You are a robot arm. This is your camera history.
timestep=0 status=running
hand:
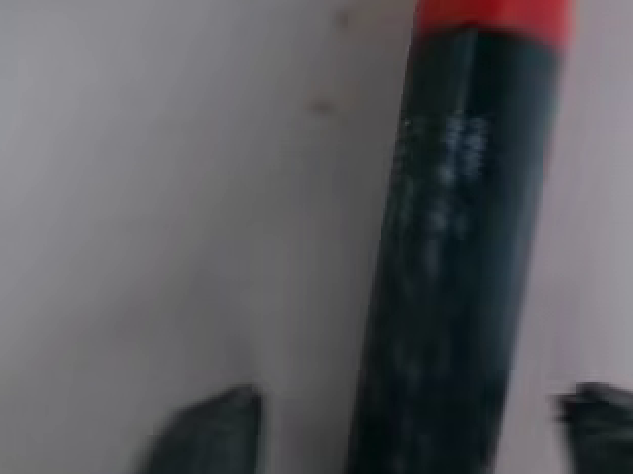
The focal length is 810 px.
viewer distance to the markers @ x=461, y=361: 3 in.
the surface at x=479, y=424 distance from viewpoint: 3 in.
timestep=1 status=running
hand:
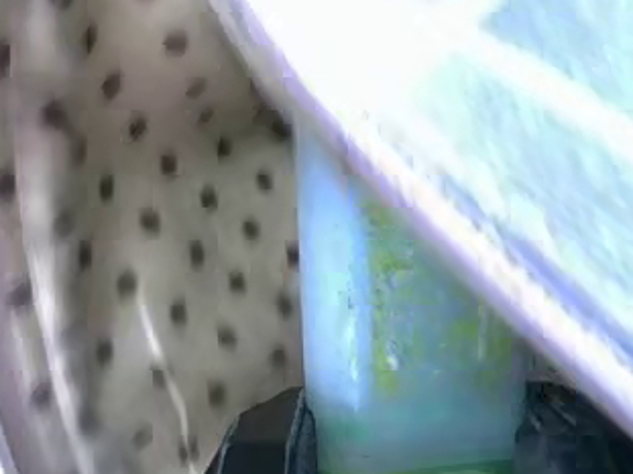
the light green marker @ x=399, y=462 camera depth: 3 in.
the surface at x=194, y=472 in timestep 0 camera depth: 3 in.
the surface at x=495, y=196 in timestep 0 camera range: 3 in.
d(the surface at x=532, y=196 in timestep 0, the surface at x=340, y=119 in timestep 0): 1 in.
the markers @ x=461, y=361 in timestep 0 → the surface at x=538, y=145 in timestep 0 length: 1 in.
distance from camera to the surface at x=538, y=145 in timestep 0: 4 in.
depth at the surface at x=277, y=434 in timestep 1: 3 in.
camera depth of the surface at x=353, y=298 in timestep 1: 3 in.
